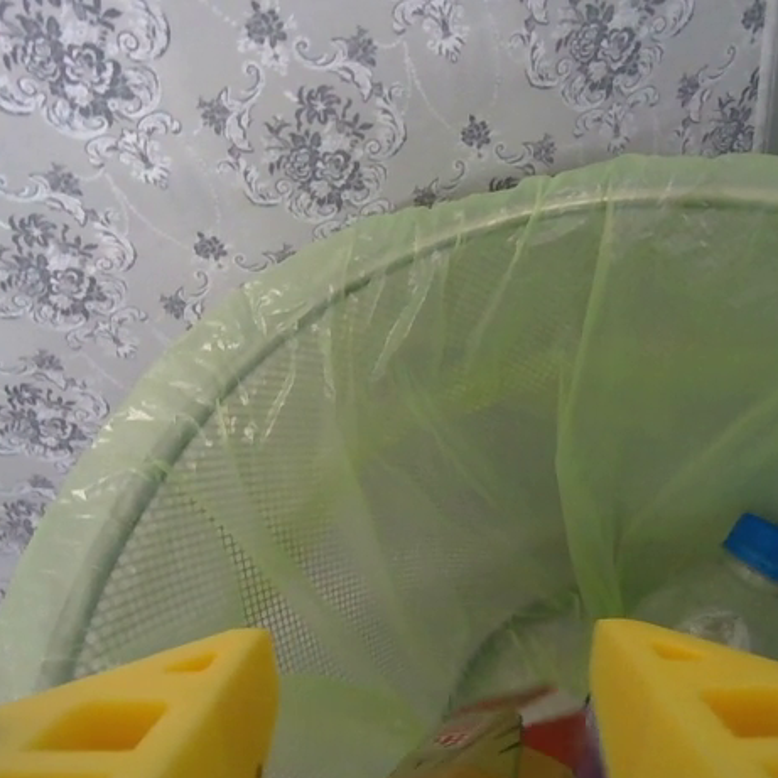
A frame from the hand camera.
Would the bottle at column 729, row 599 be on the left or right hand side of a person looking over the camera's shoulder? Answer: Right
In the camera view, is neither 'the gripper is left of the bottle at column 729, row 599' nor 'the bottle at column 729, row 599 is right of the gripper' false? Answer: Yes
